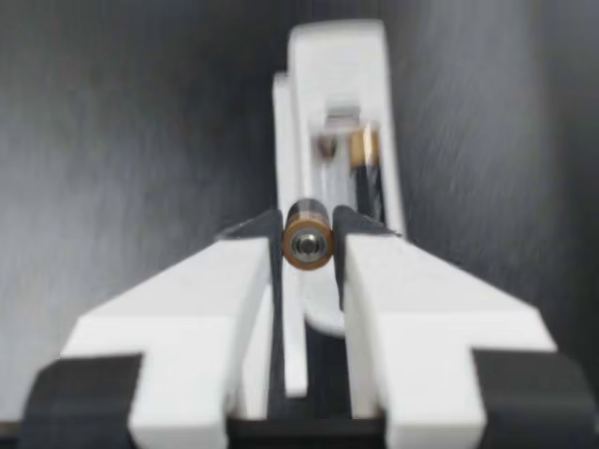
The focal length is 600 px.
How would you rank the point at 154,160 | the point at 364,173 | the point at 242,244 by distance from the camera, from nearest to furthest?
the point at 242,244
the point at 364,173
the point at 154,160

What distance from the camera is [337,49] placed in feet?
0.91

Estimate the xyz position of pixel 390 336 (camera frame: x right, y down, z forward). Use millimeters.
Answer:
(10, 11, 65)

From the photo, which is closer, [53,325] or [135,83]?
[53,325]

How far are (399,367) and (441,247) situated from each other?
21.8cm

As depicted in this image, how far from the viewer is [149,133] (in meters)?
0.30

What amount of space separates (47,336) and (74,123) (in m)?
0.11

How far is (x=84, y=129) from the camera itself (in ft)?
0.99

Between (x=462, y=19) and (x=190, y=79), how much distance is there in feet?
0.48

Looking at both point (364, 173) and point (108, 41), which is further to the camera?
point (108, 41)

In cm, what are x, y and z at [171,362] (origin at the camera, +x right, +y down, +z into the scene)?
(-1.3, 1.4, 6.2)

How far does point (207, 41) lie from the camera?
12.42 inches

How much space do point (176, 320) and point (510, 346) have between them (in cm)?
3.7

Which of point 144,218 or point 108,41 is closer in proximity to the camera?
point 144,218

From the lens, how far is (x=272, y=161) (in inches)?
11.44

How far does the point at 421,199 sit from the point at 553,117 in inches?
3.12

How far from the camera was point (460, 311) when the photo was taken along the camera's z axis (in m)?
0.07

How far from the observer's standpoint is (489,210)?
0.28m

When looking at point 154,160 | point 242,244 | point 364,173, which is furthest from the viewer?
point 154,160

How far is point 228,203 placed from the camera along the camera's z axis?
28.4cm

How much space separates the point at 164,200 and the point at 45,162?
0.212 ft

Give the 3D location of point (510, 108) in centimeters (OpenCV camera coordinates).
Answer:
(10.5, -6.2, 29.4)

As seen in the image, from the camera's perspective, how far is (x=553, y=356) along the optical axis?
0.06 meters
